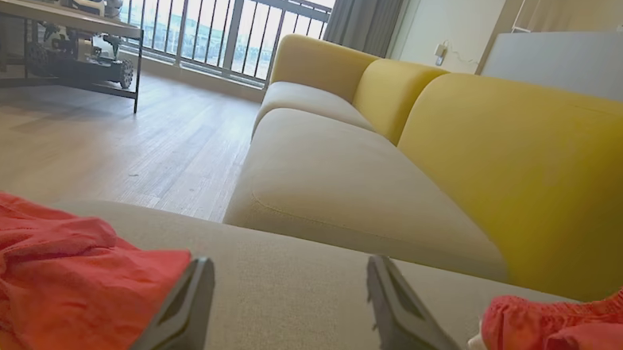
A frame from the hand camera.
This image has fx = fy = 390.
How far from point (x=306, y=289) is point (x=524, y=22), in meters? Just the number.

1.99

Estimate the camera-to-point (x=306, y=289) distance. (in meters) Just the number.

0.39

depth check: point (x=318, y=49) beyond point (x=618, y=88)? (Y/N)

Y

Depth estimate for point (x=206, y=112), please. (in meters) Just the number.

2.94

